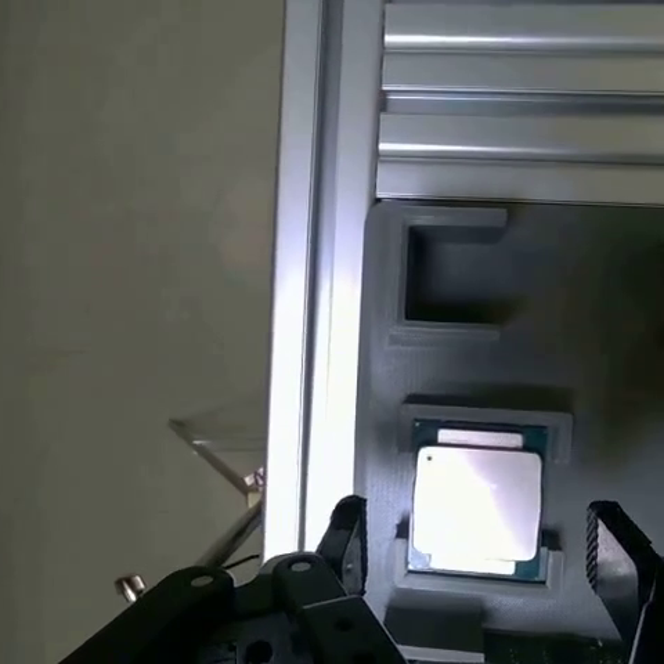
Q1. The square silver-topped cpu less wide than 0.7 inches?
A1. No

